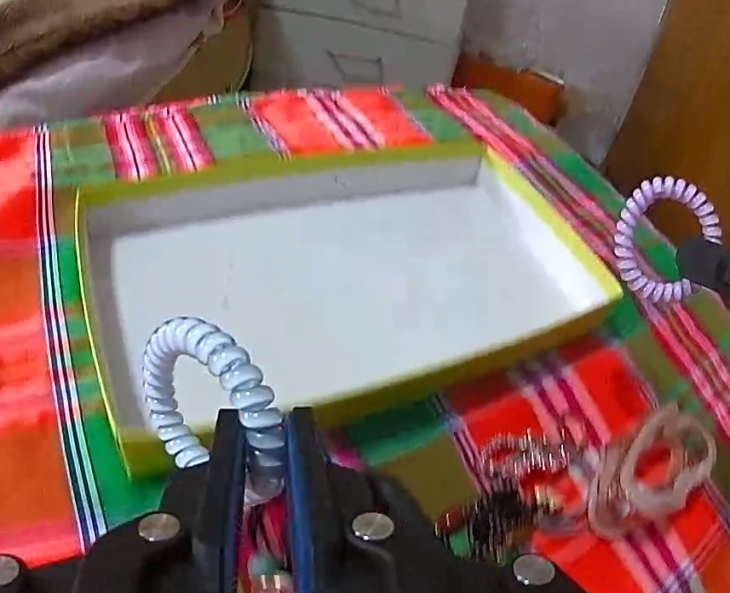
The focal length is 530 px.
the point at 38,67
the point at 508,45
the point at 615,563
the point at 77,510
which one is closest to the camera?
the point at 77,510

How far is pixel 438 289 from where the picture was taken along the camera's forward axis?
0.974 ft

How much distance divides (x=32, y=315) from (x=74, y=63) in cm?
38.9

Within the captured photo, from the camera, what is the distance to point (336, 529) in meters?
0.080

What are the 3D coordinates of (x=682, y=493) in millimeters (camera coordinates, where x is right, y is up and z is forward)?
(156, -91, 204)

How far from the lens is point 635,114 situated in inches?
52.29

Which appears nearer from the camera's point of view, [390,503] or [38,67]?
[390,503]

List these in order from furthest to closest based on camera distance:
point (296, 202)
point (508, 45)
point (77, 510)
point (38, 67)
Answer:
point (508, 45)
point (38, 67)
point (296, 202)
point (77, 510)

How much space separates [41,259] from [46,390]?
8.5cm

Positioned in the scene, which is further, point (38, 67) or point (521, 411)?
point (38, 67)

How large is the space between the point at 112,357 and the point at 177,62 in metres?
0.583

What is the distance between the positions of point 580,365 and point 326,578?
0.253 m

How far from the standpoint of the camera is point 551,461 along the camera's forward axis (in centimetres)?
23.6

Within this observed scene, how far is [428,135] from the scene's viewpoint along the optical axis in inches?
16.45

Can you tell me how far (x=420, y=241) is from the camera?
32.2 centimetres

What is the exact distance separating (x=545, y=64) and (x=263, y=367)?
1.391 meters

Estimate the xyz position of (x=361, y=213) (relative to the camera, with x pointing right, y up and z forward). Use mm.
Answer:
(-2, 52, 327)

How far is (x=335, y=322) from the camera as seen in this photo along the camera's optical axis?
10.29 inches

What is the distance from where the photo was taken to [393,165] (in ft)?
1.109

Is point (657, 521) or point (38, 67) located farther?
point (38, 67)

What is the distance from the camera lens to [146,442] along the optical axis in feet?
0.546

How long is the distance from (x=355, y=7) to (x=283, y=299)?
0.792 metres

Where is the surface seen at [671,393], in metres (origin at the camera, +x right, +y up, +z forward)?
(0.201, -0.061, 0.293)
